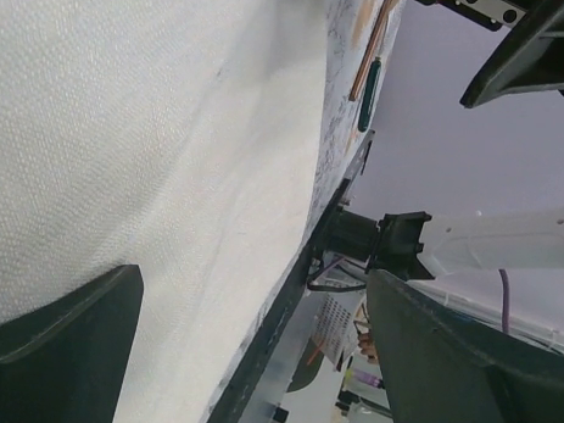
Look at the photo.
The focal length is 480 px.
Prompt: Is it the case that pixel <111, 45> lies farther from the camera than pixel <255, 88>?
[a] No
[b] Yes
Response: [a] No

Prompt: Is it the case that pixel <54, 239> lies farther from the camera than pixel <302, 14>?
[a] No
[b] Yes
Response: [a] No

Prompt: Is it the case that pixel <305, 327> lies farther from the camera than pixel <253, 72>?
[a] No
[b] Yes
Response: [b] Yes

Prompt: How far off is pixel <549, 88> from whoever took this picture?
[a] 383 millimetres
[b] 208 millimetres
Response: [b] 208 millimetres

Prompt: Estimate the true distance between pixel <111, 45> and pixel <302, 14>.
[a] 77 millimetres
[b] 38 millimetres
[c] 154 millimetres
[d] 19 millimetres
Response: [c] 154 millimetres

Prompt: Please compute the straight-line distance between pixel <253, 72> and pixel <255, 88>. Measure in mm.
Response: 9 millimetres

